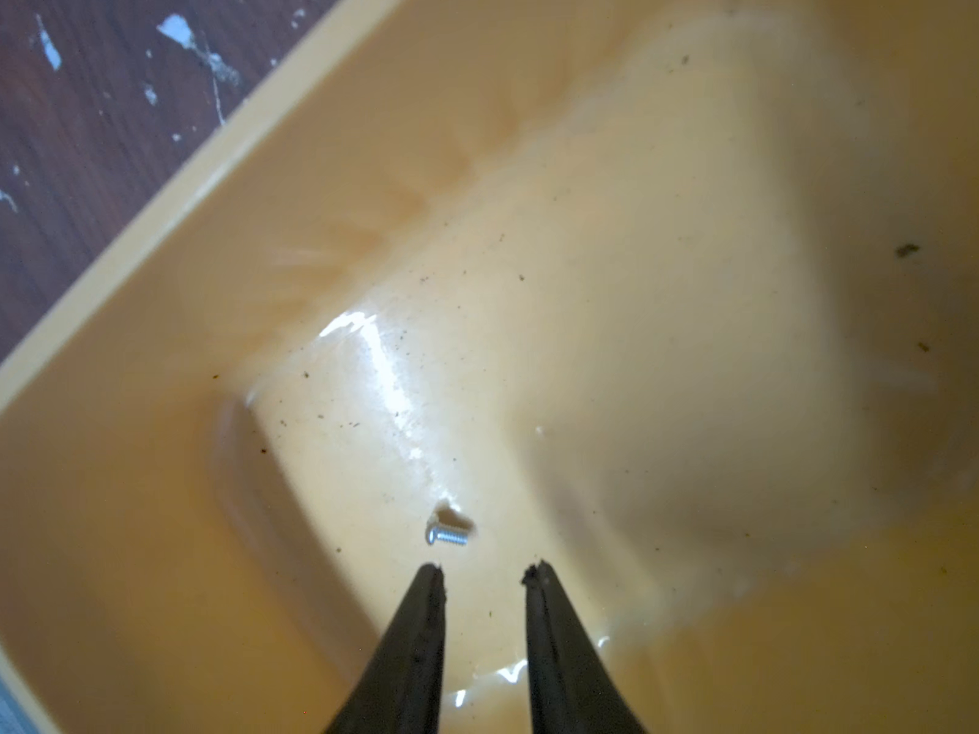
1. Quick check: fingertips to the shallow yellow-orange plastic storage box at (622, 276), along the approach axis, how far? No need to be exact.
roughly 5 cm
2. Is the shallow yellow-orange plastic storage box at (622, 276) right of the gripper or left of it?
right
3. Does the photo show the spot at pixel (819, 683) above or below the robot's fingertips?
below
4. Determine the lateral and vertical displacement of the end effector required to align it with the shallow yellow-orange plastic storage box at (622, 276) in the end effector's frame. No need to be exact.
4 cm right and 6 cm up
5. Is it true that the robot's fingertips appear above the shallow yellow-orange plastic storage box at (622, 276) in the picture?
no
